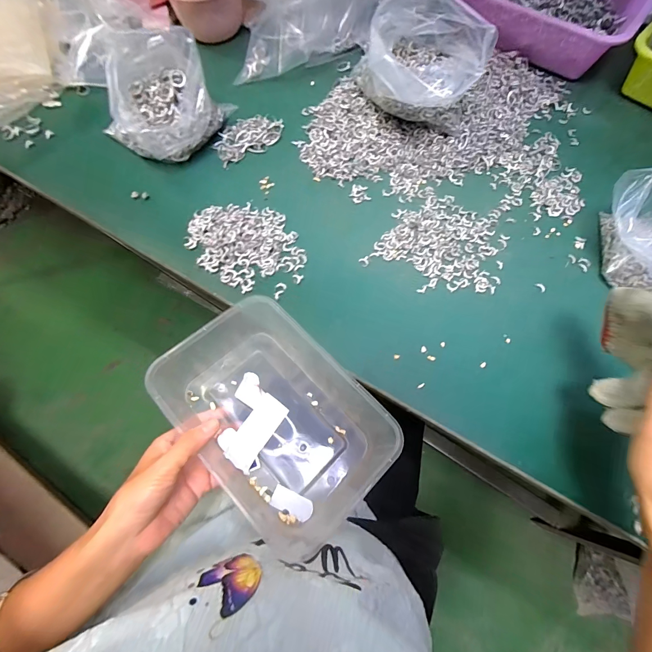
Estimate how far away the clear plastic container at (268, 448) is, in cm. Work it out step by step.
Edges: (188, 336), (352, 513)
True size: about 24.0 cm
Apparent size = sqrt((352 - 188)^2 + (513 - 336)^2) = 241 px
Focal length: about 330 px
Depth = focal length * true size / apparent size = 330 * 24.0 / 241 = 32.9 cm
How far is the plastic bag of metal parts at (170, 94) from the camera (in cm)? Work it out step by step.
Edges: (171, 26), (171, 162)
True size: about 19.9 cm
Apparent size = 162 - 26 = 136 px
Depth = focal length * true size / apparent size = 330 * 19.9 / 136 = 48.3 cm
